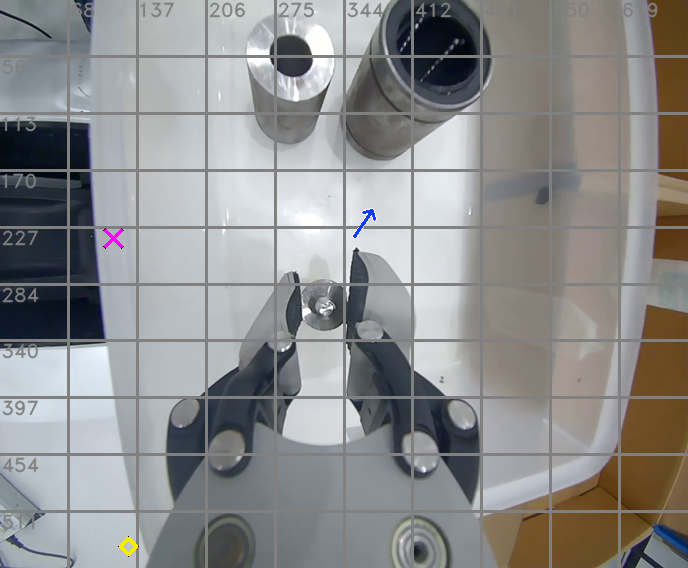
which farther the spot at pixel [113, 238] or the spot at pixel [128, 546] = the spot at pixel [128, 546]
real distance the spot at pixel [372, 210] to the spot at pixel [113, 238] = 0.140 metres
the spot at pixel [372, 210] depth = 0.172 metres
